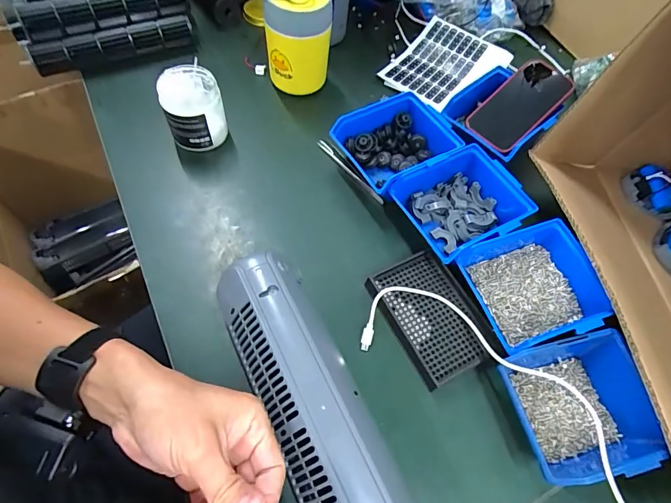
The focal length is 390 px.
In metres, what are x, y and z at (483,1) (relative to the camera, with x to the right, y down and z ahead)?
(0.258, -0.437, 0.676)

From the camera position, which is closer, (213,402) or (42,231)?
(213,402)

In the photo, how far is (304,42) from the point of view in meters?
0.53

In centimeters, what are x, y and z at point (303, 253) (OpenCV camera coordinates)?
(-4.2, 0.3, 51.0)

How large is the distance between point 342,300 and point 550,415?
0.24 metres

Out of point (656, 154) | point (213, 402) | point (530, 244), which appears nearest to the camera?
point (213, 402)

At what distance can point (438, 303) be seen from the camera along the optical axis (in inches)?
17.06

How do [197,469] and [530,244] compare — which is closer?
[197,469]

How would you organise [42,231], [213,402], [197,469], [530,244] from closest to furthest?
[197,469]
[213,402]
[530,244]
[42,231]

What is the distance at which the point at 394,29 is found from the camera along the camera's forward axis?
0.72 m

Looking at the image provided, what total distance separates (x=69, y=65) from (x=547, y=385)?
30.03 inches

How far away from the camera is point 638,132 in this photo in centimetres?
49.2

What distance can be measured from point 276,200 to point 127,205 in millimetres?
190

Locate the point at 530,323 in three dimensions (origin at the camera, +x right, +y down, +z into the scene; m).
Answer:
(0.215, 0.079, 0.426)

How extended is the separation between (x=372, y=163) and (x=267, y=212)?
6.23 inches

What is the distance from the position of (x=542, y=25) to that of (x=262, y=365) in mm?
803

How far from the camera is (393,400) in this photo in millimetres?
394

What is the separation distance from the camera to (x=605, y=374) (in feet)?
1.31

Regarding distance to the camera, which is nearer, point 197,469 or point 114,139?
point 197,469

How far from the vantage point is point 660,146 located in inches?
20.37

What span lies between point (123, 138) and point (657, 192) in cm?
73.6

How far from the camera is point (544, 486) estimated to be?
0.36 meters

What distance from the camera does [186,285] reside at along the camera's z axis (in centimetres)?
44.2
